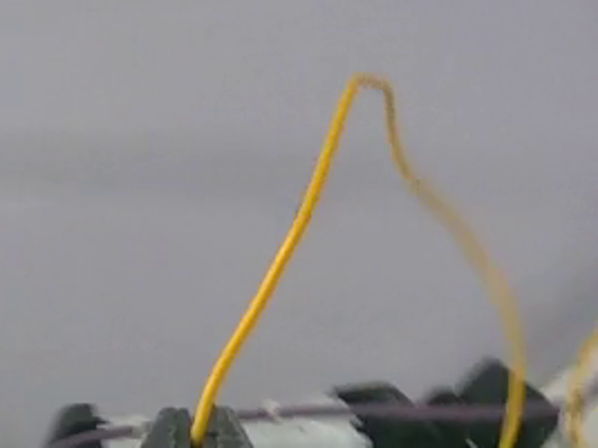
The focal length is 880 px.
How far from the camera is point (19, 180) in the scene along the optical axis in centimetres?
79.8

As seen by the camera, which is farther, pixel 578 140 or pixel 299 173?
pixel 578 140

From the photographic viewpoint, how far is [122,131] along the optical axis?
82.3 cm

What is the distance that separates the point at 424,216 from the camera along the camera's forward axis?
97.1 cm

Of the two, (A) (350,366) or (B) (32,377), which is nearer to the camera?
(B) (32,377)

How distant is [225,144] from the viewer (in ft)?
2.837

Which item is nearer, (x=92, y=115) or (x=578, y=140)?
(x=92, y=115)

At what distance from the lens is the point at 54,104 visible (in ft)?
2.603

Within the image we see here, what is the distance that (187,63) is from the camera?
83.0cm

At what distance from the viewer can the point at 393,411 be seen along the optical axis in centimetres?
61.2

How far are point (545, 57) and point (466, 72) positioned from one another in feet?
0.306

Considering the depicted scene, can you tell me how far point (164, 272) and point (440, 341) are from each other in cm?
34.4

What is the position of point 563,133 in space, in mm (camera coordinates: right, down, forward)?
(287, -96, 1006)

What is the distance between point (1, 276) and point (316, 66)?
36.8 cm

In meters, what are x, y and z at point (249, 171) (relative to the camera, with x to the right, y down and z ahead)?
(-0.051, -0.051, 0.882)

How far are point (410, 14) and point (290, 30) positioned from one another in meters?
0.128

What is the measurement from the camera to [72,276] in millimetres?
840
